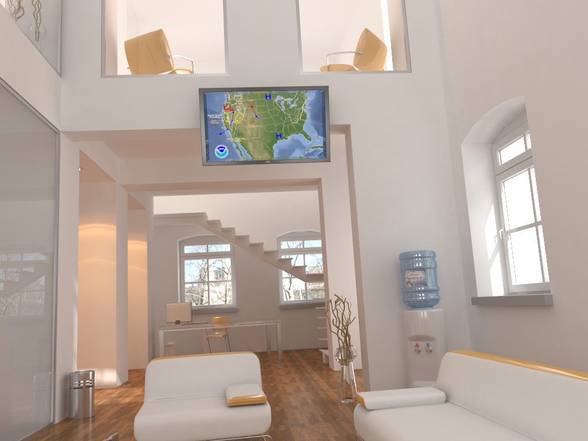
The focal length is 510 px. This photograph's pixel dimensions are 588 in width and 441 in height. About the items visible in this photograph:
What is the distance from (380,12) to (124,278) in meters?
5.33

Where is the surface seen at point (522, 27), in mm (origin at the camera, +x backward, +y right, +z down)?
(-4170, 1874, -1578)

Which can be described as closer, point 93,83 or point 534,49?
point 534,49

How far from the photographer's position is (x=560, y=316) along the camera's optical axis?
151 inches

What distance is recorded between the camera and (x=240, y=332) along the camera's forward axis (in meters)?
11.5

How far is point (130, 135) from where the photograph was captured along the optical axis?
18.8 feet

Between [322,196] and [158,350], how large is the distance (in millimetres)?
5739

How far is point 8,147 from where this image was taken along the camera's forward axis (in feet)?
14.1

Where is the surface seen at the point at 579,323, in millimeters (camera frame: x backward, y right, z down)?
(-3603, 2021, 729)

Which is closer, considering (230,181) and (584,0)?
(584,0)

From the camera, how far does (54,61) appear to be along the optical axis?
17.8 feet

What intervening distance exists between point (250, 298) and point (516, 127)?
7.85 m

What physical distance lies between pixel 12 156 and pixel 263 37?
296cm

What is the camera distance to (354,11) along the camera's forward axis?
236 inches

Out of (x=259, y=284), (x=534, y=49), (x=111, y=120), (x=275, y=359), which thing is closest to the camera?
(x=534, y=49)

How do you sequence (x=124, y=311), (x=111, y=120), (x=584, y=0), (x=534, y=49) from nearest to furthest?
(x=584, y=0), (x=534, y=49), (x=111, y=120), (x=124, y=311)

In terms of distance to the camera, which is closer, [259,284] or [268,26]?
[268,26]

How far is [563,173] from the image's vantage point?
3.72m

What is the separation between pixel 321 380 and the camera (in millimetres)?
6749

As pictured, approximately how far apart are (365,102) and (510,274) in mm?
2426

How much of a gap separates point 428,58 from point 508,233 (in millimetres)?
2241

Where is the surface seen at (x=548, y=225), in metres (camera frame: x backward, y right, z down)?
(-3.93, 1.96, 0.04)

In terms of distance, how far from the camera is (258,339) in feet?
37.7
